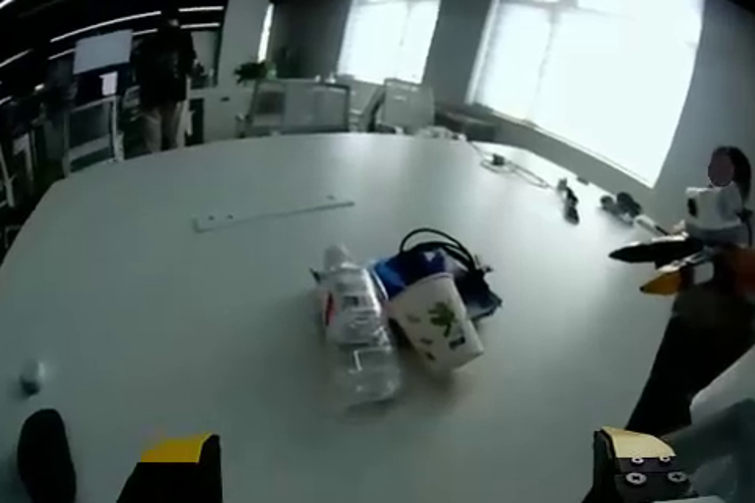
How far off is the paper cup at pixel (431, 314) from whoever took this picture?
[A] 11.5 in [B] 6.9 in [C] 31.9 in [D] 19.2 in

A

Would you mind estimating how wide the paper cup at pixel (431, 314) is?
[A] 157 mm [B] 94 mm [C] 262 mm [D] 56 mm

D

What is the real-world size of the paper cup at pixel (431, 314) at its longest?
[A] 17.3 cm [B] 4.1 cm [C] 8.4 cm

C

